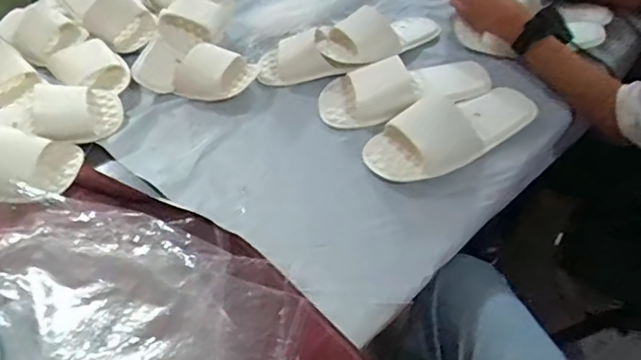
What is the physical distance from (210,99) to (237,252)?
0.29 metres

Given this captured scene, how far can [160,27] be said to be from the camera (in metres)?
0.82

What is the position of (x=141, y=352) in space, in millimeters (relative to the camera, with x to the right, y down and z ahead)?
(-191, 185, 543)

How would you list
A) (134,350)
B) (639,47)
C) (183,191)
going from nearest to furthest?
(134,350) → (183,191) → (639,47)

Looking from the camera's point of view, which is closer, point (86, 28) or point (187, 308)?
point (187, 308)

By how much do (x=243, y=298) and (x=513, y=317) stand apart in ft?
1.13

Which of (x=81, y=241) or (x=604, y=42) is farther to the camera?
(x=604, y=42)

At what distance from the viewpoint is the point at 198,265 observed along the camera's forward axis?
1.971ft

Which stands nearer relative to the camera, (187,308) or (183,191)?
(187,308)

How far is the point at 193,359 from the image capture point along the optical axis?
1.791 ft

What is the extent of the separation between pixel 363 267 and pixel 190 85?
1.324 ft

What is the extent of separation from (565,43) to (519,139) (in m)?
0.18

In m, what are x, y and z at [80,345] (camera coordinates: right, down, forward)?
(-0.258, 0.178, 0.547)

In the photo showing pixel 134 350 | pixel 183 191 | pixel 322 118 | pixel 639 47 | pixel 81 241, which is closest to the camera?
pixel 134 350

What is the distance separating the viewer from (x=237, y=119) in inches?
29.97

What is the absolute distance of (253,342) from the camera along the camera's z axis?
1.848ft

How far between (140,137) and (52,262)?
0.21 m

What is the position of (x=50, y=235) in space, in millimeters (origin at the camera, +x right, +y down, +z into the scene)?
(-336, 69, 634)

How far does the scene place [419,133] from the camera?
2.277 ft

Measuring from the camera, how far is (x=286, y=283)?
0.61 meters

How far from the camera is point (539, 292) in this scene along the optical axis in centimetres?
91.1

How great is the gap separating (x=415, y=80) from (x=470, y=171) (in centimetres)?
17.7

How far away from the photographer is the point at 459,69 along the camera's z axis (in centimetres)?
79.6
